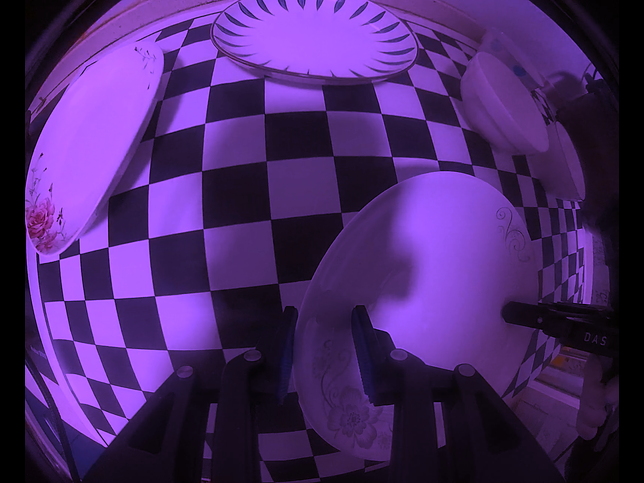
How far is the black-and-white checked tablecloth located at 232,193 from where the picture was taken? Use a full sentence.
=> The black-and-white checked tablecloth located at 232,193 appears at a camera distance of 5.2 in.
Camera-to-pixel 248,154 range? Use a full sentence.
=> The distance between the lens and pixel 248,154 is 5.3 in.
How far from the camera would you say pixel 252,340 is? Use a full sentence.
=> The depth of pixel 252,340 is 5.2 in.
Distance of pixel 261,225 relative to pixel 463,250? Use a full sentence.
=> The distance separating pixel 463,250 and pixel 261,225 is roughly 5.8 in.
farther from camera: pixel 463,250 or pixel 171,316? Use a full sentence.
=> Seen from the camera, of pixel 463,250 and pixel 171,316 the further one is pixel 463,250.
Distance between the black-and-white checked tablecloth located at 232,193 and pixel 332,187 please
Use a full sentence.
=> Measured point to point, the black-and-white checked tablecloth located at 232,193 and pixel 332,187 are 2.5 in apart.
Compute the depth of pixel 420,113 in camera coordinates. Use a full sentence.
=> Pixel 420,113 lies at roughly 6.3 in from the camera.
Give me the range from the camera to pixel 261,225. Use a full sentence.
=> Measured from the camera, pixel 261,225 is 5.3 in away.
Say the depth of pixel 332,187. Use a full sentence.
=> Pixel 332,187 sits 5.6 in from the camera.
